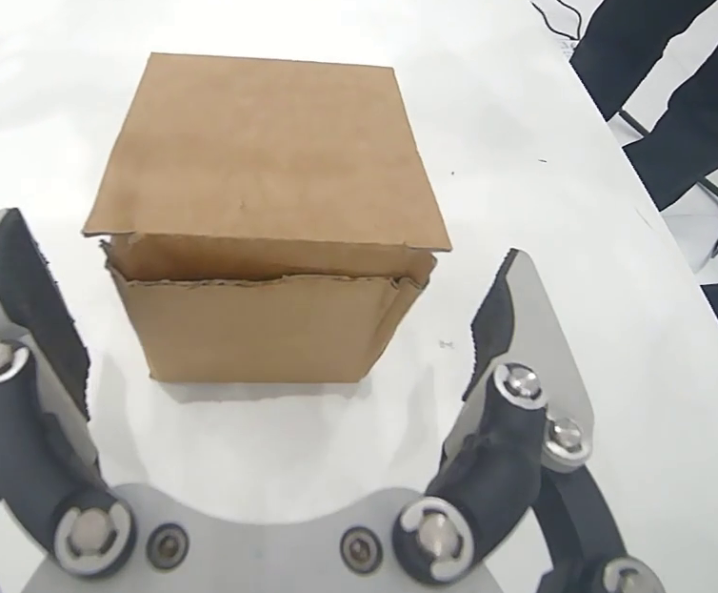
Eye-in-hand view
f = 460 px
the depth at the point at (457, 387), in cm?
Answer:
19
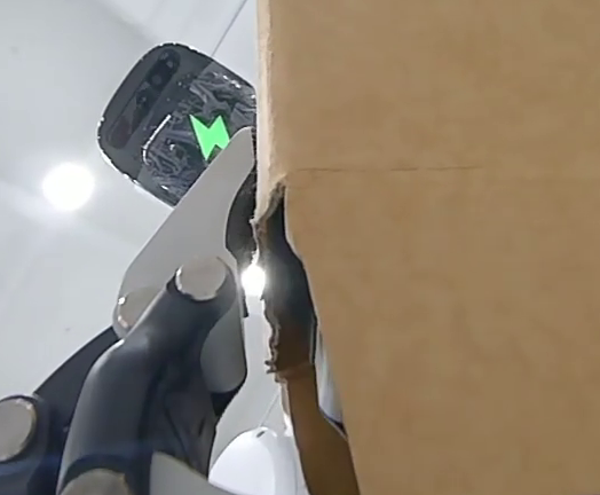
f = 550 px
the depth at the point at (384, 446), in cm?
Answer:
7
